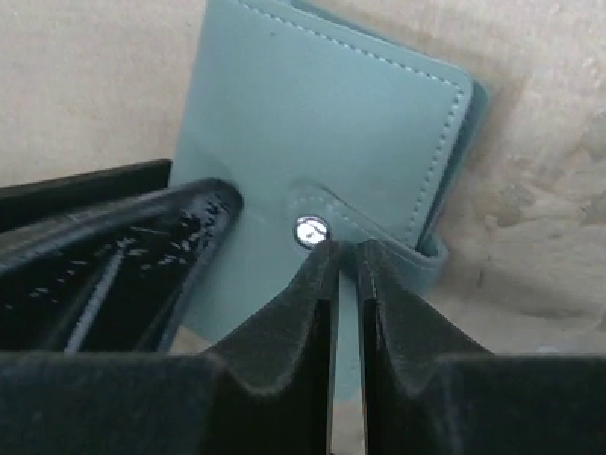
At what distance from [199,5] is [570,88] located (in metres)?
0.10

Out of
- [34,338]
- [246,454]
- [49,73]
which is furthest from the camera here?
[49,73]

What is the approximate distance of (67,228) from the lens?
0.14m

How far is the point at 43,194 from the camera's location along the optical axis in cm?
17.0

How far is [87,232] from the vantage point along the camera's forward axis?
0.470 ft

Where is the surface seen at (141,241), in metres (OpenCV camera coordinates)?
(-0.040, 0.003, 0.155)

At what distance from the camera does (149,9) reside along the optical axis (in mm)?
177

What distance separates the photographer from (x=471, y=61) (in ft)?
0.46

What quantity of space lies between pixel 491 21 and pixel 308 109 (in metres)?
0.05

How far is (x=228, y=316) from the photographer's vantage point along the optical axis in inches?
7.21

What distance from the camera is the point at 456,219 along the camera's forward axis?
0.513ft

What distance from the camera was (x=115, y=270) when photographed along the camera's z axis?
151mm

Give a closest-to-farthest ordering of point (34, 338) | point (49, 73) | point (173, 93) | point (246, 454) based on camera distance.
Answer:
point (246, 454) → point (34, 338) → point (173, 93) → point (49, 73)

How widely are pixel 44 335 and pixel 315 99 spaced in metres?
0.09

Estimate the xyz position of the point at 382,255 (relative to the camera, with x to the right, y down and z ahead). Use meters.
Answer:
(0.018, 0.006, 0.131)

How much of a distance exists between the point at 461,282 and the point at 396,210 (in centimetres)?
3.0

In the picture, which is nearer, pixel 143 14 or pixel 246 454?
pixel 246 454

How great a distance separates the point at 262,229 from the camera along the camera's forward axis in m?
0.17

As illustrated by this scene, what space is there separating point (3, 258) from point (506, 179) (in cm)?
11.7

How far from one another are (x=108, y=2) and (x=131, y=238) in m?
0.08

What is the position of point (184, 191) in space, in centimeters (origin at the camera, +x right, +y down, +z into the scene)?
(-3.2, -1.0, 16.2)

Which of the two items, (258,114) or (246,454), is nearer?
(246,454)
